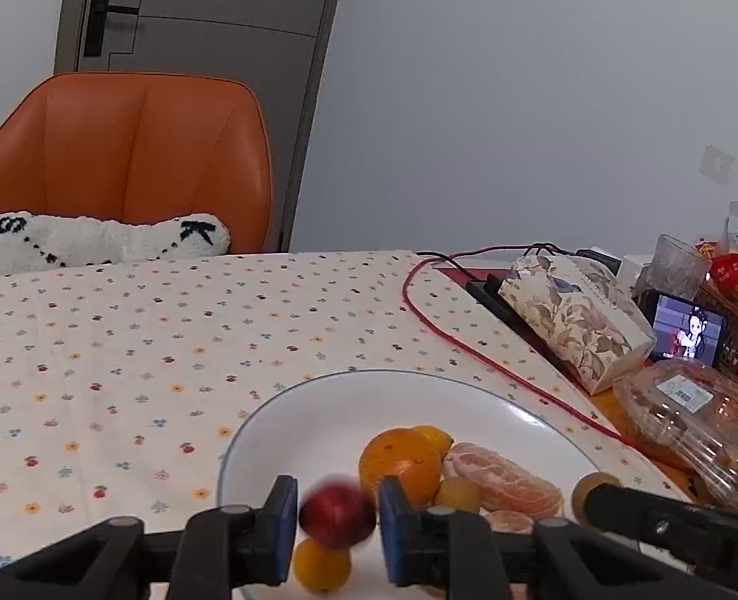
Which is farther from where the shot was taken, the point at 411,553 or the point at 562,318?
the point at 562,318

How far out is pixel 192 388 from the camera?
306 millimetres

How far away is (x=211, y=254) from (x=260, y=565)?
601 millimetres

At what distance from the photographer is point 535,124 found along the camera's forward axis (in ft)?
3.309

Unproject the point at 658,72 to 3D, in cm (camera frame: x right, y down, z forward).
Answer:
(52.0, -42.4, 75.7)

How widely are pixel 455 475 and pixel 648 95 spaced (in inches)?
33.09

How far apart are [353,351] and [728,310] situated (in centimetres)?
54.6

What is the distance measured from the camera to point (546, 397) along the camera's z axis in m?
0.386

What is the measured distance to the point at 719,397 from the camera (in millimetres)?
363

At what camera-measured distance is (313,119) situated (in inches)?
69.02

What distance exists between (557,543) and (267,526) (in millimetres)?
62

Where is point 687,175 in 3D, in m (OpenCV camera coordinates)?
(0.542, -0.228, 0.743)

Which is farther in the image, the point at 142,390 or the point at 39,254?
the point at 39,254

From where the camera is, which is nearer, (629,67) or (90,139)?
(90,139)

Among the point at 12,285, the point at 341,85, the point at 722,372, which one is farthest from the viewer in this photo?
the point at 341,85

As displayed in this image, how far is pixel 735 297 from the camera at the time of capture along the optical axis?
57.1 centimetres

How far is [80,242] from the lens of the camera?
2.010 ft

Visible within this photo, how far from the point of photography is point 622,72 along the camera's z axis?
2.683 feet

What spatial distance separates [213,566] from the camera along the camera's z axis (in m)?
0.075

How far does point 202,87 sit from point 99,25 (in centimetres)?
88.7

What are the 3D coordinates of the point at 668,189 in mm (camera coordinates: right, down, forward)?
(520, -208, 776)

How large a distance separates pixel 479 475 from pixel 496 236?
3.036ft

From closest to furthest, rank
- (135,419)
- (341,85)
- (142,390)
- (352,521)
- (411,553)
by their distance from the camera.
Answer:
(411,553), (352,521), (135,419), (142,390), (341,85)
